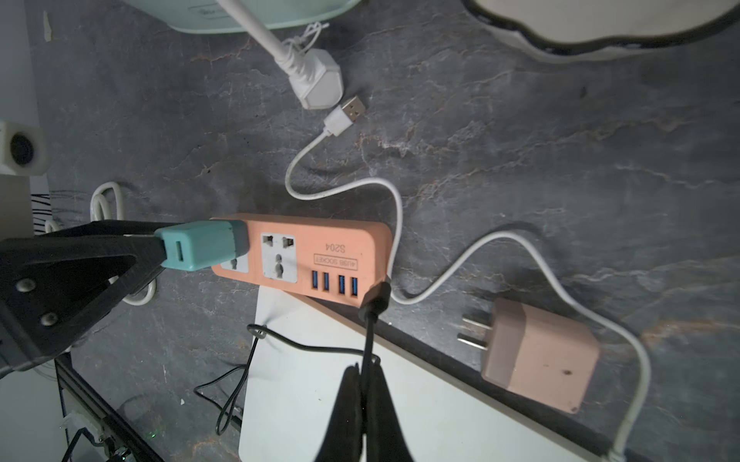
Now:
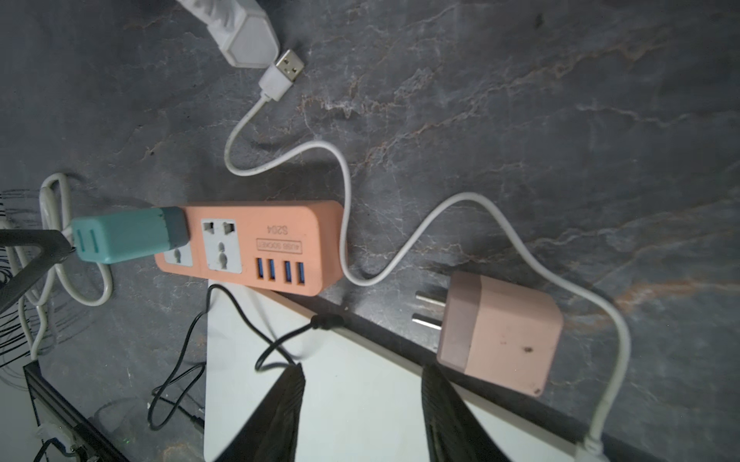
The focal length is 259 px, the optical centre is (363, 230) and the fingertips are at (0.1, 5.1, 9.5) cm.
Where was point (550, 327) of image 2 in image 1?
[588, 354]
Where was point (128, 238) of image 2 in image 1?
[206, 249]
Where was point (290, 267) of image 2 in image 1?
[344, 281]
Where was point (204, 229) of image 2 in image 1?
[263, 241]
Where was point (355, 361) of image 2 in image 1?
[399, 372]
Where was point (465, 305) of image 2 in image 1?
[511, 330]
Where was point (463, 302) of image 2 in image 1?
[509, 327]
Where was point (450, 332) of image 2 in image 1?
[495, 353]
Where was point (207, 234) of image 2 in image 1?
[265, 246]
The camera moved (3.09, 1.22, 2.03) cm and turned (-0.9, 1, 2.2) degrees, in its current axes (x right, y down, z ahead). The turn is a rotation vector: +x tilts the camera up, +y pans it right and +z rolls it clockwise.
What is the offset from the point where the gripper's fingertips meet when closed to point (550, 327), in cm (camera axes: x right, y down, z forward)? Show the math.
Same point in image 1: (588, 354)
Lens distortion: small
Corrected for the turn = (588, 354) rotated by (0.9, -1, -2.2) degrees = (583, 339)
Shift in x = 583 - 550 = 33 px
Pixels from centre = 583 - 363 = 220 px
Depth = (focal length * move right - pixels from centre * move ahead) / shift = (259 * 3.09 - 220 * 2.03) / 33 = (800.31 - 446.6) / 33 = 353.71 / 33 = 10.7 cm
Right of the camera ≈ 7.7 cm
Down from the camera ≈ 3.8 cm
Offset = (right, down, depth) - fingertips = (7.7, 3.8, 10.7) - (0.1, 5.1, 9.5) = (7.6, -1.3, 1.2) cm
If I closed now, would that point be between the fingertips? no
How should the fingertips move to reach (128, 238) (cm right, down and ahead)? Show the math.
Same point in image 1: (206, 249)
Lens distortion: small
Corrected for the turn = (206, 249) rotated by (0.9, -1, -2.2) degrees = (201, 251)
Shift in x = 201 - 128 = 73 px
Pixels from centre = 201 - 363 = -162 px
Depth = (focal length * move right - pixels from centre * move ahead) / shift = (259 * 3.09 - (-162) * 2.03) / 73 = (800.31 - (-328.86)) / 73 = 1129.17 / 73 = 15.5 cm
Right of the camera = (x - centre x) * depth / focal length = (128 - 363) * 15.5 / 259 = -14.1 cm
Down from the camera = (y - centre y) * depth / focal length = (238 - 230) * 15.5 / 259 = 0.5 cm
Offset = (right, down, depth) - fingertips = (-14.1, 0.5, 15.5) - (0.1, 5.1, 9.5) = (-14.2, -4.6, 6.0) cm
If I closed now, would that point be between the fingertips? no
